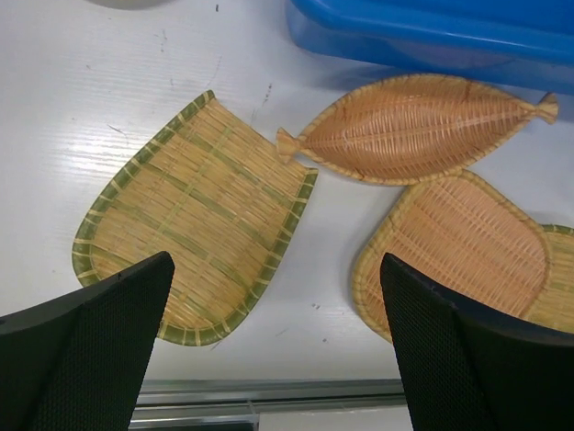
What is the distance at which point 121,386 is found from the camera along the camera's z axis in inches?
4.08

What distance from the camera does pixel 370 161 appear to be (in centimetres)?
36.5

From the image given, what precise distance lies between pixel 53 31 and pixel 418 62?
0.335 metres

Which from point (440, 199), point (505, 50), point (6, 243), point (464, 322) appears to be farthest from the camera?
point (440, 199)

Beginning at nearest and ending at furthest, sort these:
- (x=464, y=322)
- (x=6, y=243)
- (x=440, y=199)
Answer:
(x=464, y=322)
(x=6, y=243)
(x=440, y=199)

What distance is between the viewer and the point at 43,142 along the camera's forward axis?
1.057 ft

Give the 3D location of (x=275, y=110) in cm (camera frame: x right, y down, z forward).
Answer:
(-1.2, -10.4, 35.8)

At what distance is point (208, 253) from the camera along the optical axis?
35.1 cm

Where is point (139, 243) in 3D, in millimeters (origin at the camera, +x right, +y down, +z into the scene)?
(-138, 26, 335)

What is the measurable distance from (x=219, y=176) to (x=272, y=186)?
0.166 ft

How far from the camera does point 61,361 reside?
0.251 feet

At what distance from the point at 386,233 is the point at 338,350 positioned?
0.140 meters

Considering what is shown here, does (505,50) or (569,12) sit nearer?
(505,50)

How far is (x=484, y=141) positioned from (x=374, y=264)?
173 mm

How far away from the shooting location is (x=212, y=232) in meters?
0.349

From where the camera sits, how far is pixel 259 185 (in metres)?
0.342

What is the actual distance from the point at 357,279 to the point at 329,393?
0.448 feet

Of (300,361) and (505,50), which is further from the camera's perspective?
(300,361)

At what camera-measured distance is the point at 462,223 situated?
15.46 inches

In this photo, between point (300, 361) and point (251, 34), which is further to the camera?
point (300, 361)

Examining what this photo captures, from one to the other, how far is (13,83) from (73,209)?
119 millimetres

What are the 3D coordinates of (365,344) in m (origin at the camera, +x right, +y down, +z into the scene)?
(0.088, 0.144, 0.402)

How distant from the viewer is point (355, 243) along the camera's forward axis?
38.8cm
